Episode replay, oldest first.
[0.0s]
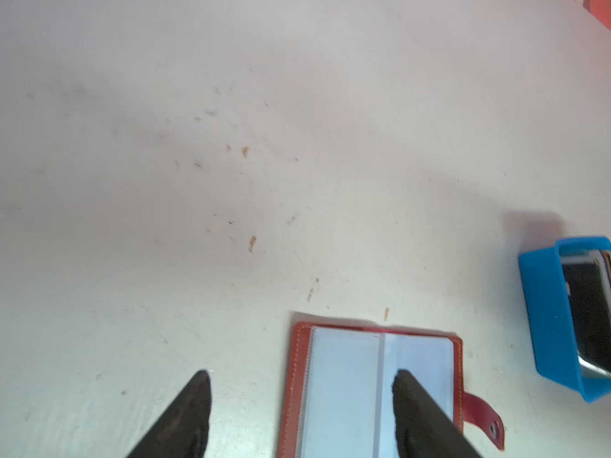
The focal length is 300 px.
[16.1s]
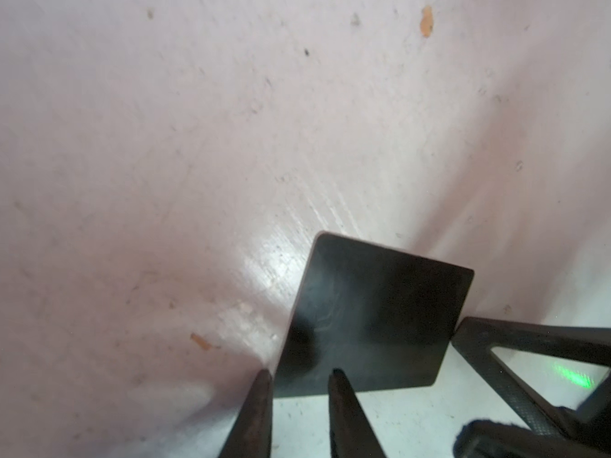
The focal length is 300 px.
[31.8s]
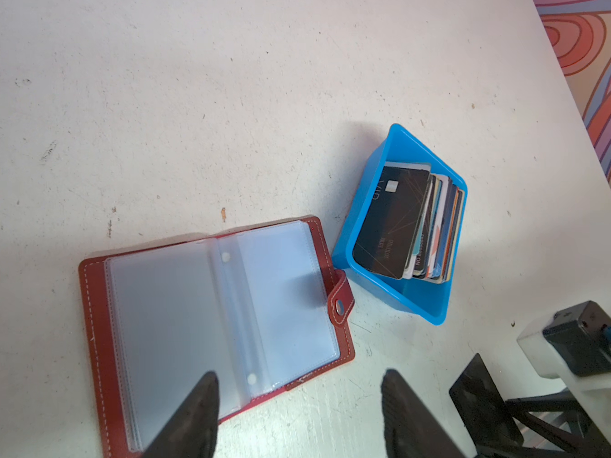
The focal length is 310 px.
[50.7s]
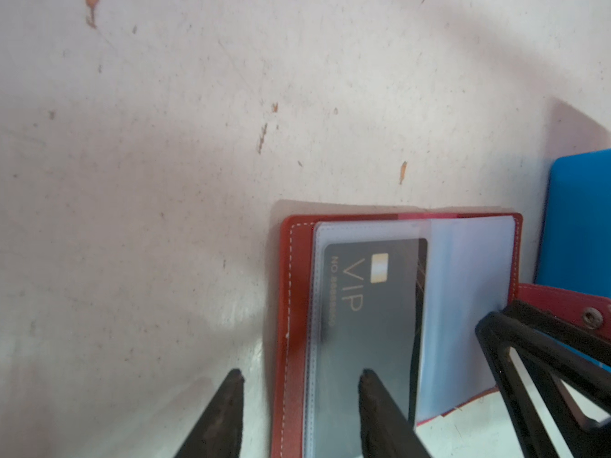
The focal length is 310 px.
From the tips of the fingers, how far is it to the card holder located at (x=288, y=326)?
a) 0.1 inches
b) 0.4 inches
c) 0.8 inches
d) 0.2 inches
c)
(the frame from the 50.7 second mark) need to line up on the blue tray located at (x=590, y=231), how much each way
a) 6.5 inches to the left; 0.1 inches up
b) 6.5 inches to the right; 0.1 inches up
b)
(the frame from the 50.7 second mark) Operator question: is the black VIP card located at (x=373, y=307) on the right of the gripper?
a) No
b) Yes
b)
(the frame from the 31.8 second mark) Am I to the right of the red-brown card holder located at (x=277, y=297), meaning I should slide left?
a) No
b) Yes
b)
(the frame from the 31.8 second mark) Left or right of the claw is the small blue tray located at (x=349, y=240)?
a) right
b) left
a)
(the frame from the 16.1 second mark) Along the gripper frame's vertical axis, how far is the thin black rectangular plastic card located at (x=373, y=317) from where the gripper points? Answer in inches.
0.3 inches up
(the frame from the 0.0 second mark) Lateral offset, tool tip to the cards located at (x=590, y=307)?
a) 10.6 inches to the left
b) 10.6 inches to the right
b)
